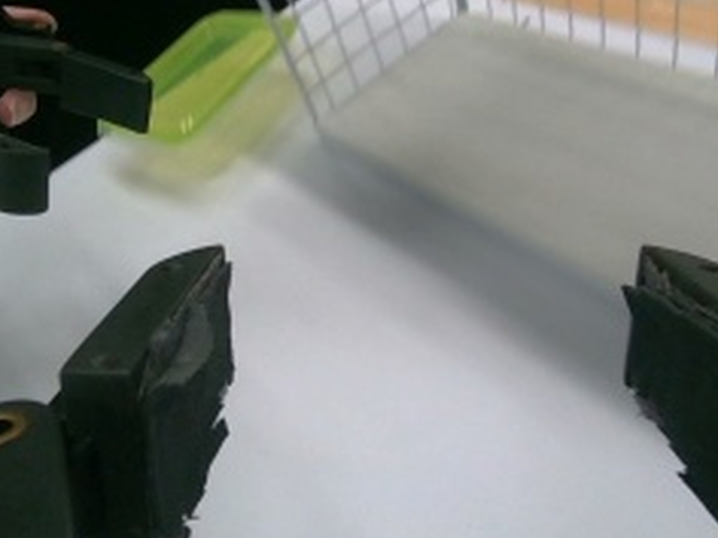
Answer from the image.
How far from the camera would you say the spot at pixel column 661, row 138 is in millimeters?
roughly 356 millimeters
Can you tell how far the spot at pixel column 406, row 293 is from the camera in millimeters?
roughly 363 millimeters
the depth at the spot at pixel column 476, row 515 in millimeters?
roughly 277 millimeters
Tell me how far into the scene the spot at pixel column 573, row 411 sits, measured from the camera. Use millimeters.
roughly 291 millimeters
